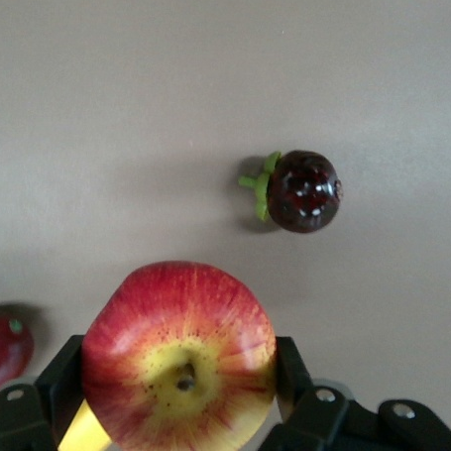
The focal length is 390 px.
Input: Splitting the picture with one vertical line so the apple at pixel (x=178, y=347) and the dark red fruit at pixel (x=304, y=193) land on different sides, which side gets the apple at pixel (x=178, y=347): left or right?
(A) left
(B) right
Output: (A)
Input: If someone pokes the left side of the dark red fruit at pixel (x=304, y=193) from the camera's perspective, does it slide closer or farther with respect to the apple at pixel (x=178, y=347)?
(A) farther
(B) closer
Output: (A)
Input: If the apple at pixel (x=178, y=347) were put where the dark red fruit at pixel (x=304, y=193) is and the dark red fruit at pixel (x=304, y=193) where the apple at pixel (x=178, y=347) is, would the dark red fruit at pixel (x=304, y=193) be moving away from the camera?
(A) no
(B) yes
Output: (A)
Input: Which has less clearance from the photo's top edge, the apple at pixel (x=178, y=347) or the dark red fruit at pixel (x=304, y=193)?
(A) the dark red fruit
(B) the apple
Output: (A)
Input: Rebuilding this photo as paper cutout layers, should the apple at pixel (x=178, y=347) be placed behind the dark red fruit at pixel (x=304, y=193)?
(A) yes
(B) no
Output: (B)
